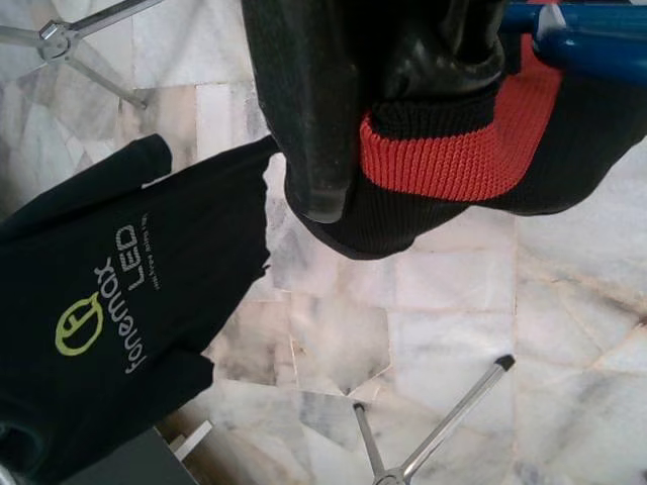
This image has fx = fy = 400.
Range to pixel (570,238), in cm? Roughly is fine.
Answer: 77 cm.
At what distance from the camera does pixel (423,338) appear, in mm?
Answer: 986 mm.
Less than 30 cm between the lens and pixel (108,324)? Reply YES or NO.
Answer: NO.
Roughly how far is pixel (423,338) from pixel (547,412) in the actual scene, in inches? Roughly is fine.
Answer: 12 in.
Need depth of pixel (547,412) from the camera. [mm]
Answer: 910 mm.
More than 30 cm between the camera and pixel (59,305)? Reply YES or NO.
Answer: YES.
